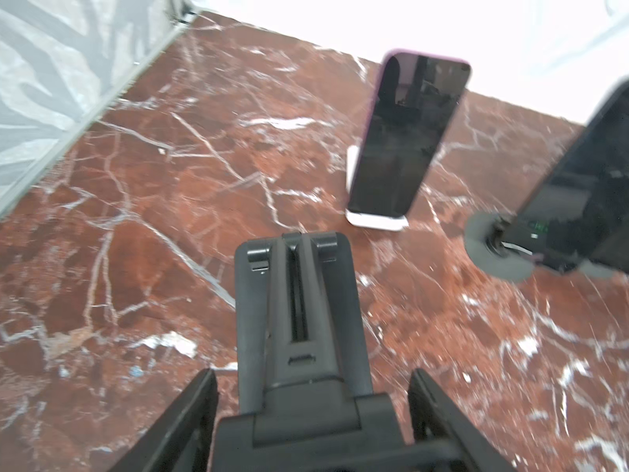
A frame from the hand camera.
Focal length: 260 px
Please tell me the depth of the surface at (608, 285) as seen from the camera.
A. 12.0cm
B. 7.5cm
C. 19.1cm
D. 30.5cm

D. 30.5cm

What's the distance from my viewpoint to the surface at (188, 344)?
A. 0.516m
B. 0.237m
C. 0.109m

B. 0.237m

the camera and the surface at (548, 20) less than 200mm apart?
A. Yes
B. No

B. No

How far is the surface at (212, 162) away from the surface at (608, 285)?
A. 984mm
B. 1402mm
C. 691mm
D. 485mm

D. 485mm

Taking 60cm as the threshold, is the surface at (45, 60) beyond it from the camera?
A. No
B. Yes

A. No

